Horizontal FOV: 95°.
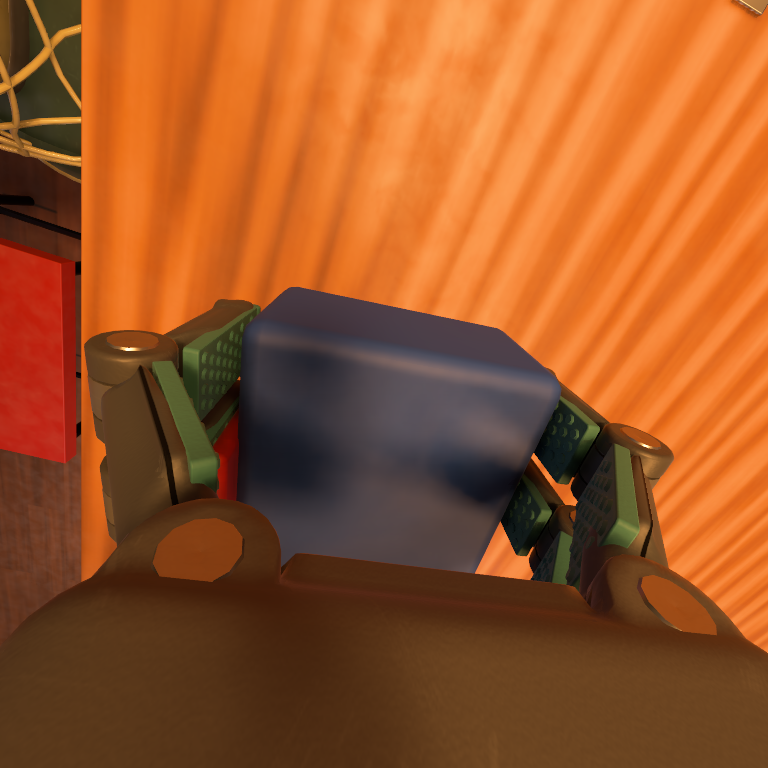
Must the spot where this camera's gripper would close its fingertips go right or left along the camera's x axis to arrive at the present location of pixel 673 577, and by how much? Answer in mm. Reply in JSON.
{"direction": "right", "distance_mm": 41}

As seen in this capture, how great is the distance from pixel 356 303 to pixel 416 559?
0.304ft

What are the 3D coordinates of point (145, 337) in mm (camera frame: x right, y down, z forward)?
(-51, -10, 74)

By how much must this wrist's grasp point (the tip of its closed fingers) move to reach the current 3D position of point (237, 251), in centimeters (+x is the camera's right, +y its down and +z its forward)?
(-11.7, -11.5, 15.4)

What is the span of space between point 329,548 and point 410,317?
8.4cm

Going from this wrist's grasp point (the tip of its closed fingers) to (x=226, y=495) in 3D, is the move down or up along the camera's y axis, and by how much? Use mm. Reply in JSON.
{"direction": "down", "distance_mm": 24}

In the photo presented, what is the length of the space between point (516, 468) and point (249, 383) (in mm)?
81

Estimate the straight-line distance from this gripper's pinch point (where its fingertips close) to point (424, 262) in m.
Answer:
0.199

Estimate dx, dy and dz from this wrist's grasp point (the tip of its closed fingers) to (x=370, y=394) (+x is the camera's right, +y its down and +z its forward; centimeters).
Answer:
(-0.2, -0.5, -3.5)

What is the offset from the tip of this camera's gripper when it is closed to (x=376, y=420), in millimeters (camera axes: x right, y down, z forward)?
(-1, 3, -31)

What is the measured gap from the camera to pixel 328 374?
91 mm

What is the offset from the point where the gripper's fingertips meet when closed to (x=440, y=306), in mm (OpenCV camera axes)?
(51, -76, 180)

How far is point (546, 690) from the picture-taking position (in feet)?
0.097

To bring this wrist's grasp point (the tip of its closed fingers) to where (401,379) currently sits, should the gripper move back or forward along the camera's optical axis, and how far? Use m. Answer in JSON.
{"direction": "back", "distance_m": 0.037}

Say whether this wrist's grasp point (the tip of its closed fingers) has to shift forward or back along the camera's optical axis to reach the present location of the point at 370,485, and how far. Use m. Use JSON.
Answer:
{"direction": "back", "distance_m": 0.021}

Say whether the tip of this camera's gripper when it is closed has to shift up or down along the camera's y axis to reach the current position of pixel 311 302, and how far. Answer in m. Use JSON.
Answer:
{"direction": "up", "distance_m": 0.034}

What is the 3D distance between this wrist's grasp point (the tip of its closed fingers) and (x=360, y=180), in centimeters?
21.2

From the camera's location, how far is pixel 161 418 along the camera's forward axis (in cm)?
5.4

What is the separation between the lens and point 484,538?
0.394ft

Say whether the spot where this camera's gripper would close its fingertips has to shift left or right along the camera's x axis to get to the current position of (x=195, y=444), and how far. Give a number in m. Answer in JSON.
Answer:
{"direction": "left", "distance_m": 0.026}
